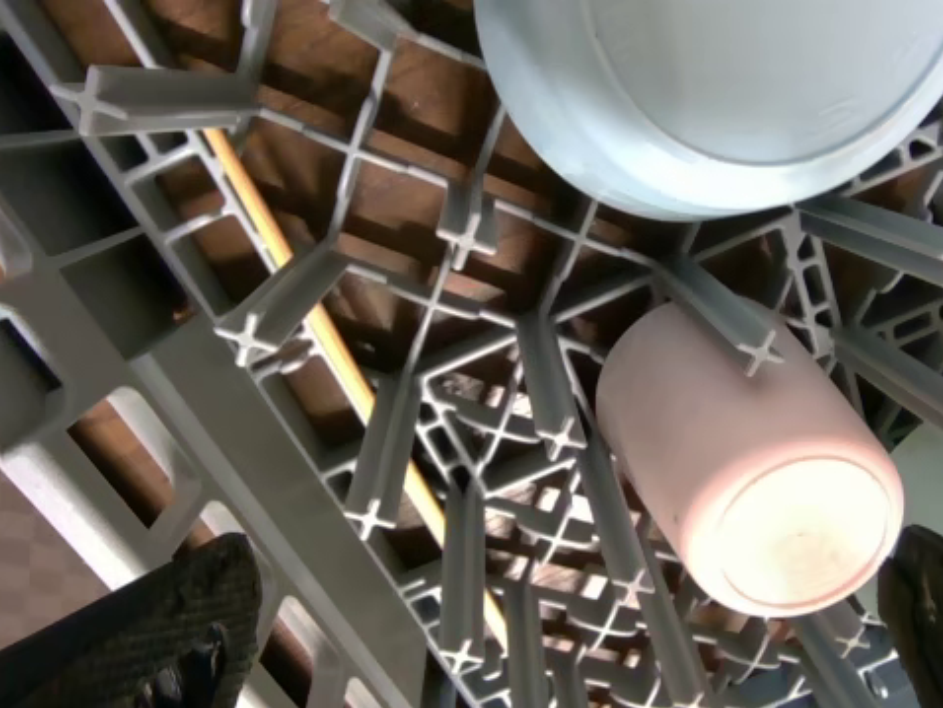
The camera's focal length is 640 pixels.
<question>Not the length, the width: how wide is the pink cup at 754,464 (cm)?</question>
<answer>5.9</answer>
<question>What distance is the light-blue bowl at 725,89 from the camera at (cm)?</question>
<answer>12.9</answer>
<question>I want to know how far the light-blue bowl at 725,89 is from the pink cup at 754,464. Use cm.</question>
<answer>8.3</answer>
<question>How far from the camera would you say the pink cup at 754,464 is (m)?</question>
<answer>0.149</answer>
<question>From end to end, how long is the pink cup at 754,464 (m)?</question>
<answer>0.100</answer>
